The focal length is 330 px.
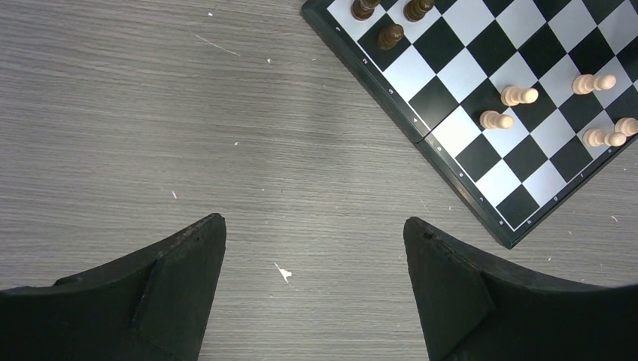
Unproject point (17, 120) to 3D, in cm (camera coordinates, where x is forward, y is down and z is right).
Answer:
(25.2, -4.9, -23.6)

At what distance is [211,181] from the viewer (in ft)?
0.913

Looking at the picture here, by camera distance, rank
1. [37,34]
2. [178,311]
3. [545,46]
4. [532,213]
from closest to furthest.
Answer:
[178,311] < [37,34] < [545,46] < [532,213]

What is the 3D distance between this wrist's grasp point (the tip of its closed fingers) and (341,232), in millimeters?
155

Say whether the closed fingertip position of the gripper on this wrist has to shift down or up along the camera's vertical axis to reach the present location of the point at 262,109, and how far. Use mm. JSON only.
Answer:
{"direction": "up", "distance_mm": 79}

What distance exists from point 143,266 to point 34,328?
0.108 feet

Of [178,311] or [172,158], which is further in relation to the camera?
[172,158]

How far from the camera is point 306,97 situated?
27.1 cm

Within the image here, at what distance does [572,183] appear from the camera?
295 millimetres

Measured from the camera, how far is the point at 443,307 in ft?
0.330

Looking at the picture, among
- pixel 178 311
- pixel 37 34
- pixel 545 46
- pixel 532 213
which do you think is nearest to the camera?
pixel 178 311

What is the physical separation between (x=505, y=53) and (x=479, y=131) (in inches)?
2.57

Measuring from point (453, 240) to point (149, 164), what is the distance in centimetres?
24.9

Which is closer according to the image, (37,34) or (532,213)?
(37,34)

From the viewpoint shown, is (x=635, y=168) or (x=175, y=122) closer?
(x=175, y=122)

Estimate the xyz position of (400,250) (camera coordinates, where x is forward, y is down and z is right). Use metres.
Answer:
(0.310, 0.064, 0.078)

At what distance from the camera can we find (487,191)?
288mm

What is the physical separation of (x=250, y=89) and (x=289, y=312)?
0.209m

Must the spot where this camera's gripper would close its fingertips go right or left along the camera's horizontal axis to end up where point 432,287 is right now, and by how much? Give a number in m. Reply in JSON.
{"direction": "right", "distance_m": 0.041}

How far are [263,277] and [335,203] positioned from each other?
97 mm

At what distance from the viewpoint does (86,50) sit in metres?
0.247

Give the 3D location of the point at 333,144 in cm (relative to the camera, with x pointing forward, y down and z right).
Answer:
(28.2, -3.3, 1.3)

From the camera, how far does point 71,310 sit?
0.187 ft

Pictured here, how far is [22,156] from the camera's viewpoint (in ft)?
0.847

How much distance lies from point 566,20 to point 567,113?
76 mm

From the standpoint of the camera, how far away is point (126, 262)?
0.291ft

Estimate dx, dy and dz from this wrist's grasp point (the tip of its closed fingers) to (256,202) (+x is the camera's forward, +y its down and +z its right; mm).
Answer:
(137, 0, -53)
